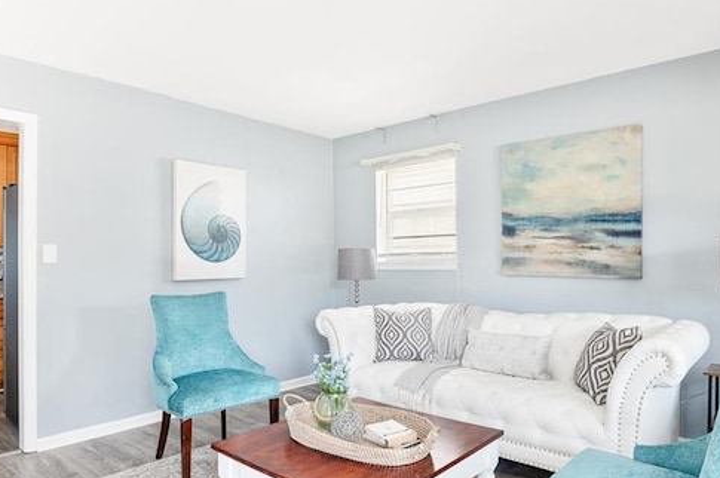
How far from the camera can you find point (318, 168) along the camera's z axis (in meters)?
5.26

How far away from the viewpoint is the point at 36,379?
343cm

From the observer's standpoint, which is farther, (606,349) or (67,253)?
(67,253)

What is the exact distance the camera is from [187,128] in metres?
4.26

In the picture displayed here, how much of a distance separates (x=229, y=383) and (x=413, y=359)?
130 cm

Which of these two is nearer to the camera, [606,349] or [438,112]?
[606,349]

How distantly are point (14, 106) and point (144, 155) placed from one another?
32.6 inches

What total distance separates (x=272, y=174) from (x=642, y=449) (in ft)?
12.6

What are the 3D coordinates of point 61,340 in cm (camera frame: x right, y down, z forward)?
(-198, 69, 355)

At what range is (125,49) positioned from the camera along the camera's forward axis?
10.7ft

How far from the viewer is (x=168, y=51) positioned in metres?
3.26

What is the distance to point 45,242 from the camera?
3505 millimetres

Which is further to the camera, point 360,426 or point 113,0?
point 113,0

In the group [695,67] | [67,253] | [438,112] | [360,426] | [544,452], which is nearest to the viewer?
[360,426]

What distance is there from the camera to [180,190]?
4.13 metres

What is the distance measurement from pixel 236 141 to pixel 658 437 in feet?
12.7

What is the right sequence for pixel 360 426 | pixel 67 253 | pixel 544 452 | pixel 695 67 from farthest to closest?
1. pixel 67 253
2. pixel 695 67
3. pixel 544 452
4. pixel 360 426

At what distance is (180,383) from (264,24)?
6.87ft

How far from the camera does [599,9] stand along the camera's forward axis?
99.5 inches

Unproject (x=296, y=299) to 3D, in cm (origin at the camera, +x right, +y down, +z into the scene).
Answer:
(-61, 59, 498)

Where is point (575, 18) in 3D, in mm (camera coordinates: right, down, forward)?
(1158, -1183, 2633)

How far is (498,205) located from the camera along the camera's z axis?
3.99 m

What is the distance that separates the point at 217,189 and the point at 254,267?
0.78m
